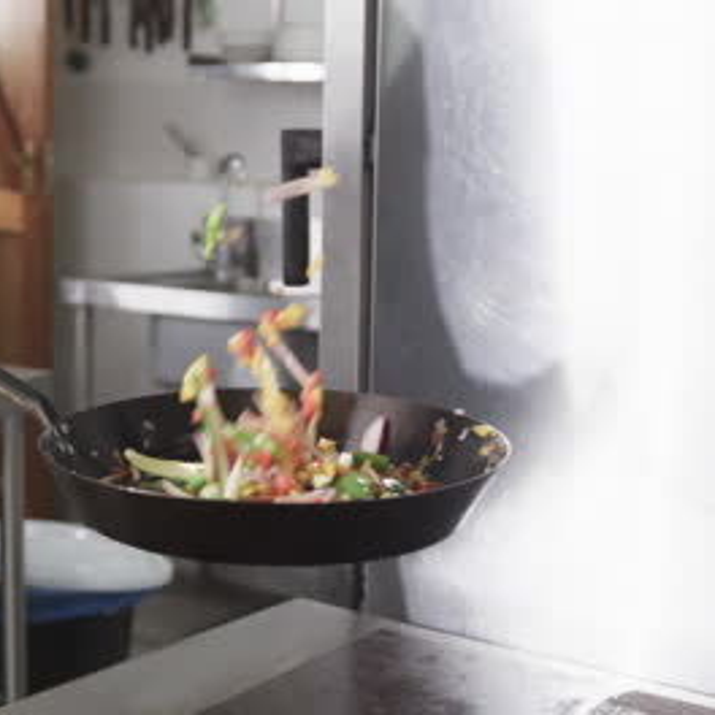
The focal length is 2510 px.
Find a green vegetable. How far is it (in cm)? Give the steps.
Pixel: (166, 469)
Edge pixels: (125, 459), (207, 478)
Size in pixels = √((207 - 125)² + (478 - 459)²) = 84 px
Real size ≈ 5.8 cm
Distance from the camera = focal length × real size / size in pixels = 2510 × 5.8 / 84 = 173.3 cm
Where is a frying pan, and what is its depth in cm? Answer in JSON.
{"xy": [239, 521], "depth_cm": 159.2}
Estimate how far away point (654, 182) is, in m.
1.780
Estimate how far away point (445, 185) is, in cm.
188.1
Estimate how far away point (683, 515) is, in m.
1.789
